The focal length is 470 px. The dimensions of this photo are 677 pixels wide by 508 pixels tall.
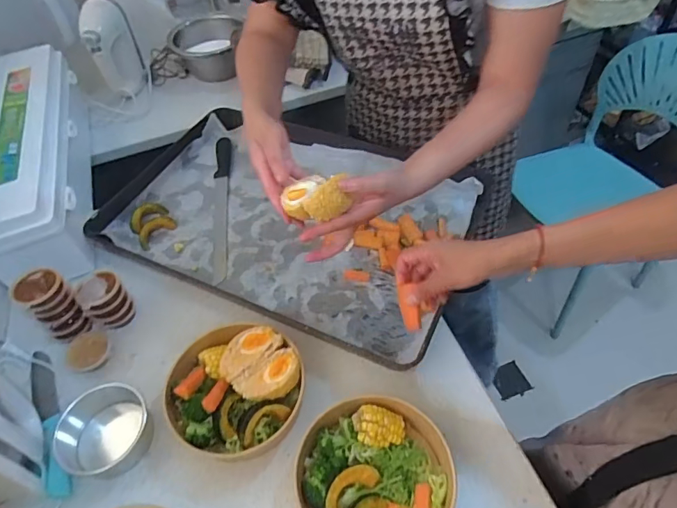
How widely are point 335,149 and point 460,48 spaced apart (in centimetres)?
33.9

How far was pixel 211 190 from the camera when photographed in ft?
2.893

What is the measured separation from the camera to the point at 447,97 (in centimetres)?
75.7

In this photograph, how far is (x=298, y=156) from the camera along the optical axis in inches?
36.74

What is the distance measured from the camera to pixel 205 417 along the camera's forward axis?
1.889ft

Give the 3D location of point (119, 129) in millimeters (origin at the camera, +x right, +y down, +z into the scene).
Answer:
(-484, -275, 1029)

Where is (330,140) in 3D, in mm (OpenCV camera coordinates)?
(-16, -221, 903)

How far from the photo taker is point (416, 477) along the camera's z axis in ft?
1.727

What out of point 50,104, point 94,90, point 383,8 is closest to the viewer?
point 383,8

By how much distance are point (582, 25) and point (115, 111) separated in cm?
114.9

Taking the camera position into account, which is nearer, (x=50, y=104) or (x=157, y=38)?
(x=50, y=104)

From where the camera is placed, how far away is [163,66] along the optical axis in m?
1.112

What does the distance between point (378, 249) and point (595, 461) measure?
404 millimetres

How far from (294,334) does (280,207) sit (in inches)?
7.76

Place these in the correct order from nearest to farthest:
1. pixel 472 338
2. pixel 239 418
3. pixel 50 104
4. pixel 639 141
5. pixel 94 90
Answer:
pixel 239 418 < pixel 50 104 < pixel 94 90 < pixel 472 338 < pixel 639 141

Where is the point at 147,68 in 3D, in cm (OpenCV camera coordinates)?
(-44.4, -43.1, 108.1)

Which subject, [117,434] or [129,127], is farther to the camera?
[129,127]

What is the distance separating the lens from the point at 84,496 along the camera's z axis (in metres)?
0.553

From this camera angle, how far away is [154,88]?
109.2 centimetres

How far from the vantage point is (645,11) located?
1.147 metres

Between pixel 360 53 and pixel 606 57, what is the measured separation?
1.030 m

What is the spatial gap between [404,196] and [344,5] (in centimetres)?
29.8

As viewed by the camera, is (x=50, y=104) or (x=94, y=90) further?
(x=94, y=90)
